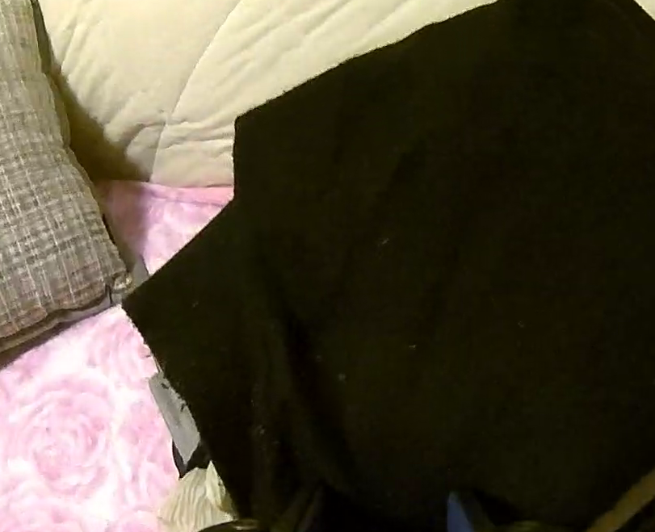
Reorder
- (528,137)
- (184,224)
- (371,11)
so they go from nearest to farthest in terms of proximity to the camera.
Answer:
(528,137) → (371,11) → (184,224)

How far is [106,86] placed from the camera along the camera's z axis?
0.569 meters

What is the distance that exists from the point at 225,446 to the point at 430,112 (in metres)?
0.134

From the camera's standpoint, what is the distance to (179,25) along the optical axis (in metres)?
0.499

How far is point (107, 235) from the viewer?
54.8 centimetres

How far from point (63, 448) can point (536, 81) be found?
438mm

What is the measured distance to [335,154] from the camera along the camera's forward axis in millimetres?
215

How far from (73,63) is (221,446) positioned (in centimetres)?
54.9

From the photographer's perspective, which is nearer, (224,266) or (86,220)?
(224,266)

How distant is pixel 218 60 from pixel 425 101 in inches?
12.76

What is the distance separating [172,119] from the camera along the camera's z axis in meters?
0.548

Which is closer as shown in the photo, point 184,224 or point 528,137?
point 528,137

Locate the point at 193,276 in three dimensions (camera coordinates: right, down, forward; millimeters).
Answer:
(-45, 3, 200)

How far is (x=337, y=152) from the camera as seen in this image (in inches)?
8.47

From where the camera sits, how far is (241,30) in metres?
0.471

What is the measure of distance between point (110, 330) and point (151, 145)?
7.48 inches

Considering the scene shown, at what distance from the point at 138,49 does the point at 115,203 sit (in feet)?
0.578

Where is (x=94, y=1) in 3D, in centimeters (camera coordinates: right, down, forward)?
(-23.7, -27.3, 53.8)

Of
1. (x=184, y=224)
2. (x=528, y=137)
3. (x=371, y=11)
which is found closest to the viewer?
(x=528, y=137)

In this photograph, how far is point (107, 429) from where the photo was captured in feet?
1.490

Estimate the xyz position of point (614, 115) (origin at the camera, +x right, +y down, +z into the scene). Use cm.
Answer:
(10.2, -5.8, 19.9)

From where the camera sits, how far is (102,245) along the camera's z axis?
1.770 feet

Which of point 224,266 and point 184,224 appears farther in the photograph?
point 184,224
